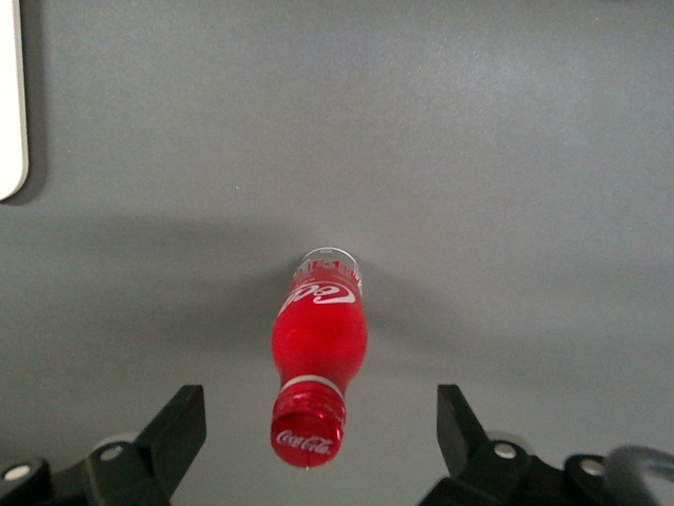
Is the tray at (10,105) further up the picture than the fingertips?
yes
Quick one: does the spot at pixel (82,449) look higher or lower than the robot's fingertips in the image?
lower
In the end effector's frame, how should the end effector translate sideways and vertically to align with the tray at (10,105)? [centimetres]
left 22.7, then up 14.0
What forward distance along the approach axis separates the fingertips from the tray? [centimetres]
14.9
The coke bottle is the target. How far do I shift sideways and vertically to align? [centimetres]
right 0.0, then up 0.8
